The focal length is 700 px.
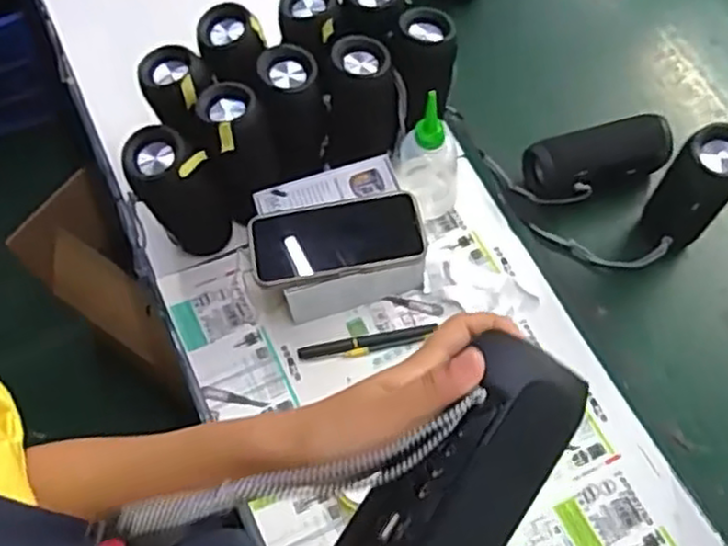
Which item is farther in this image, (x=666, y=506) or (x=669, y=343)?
(x=669, y=343)

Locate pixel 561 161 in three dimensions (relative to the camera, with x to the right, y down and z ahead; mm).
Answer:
(217, -118, 764)

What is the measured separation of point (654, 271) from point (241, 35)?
1.633 feet

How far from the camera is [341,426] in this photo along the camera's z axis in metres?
0.31

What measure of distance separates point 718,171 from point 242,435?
0.51m

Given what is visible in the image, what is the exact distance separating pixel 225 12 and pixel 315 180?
18.7 centimetres

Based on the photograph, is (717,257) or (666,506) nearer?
(666,506)

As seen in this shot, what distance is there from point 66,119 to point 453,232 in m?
1.36

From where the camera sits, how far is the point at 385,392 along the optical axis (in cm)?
31.4

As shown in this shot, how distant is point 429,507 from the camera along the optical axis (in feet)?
0.95

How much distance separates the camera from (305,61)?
0.69 m

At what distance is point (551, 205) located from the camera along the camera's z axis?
2.604 feet

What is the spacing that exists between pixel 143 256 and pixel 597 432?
1.608 feet

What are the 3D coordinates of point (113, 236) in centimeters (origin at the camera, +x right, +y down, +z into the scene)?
(-48.9, -6.5, 142.6)

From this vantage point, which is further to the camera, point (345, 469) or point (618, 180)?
point (618, 180)

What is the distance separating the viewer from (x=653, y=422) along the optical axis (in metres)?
0.67

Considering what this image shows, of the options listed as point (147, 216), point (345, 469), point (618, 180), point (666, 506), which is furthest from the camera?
point (618, 180)

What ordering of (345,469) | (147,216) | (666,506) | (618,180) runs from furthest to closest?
(618,180), (147,216), (666,506), (345,469)

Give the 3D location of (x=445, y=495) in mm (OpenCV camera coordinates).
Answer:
(36, 96, 291)

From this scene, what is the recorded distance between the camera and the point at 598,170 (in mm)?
763

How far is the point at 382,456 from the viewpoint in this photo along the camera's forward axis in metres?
0.30

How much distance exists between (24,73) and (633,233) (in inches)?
58.83

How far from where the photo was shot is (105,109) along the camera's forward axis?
40.19 inches
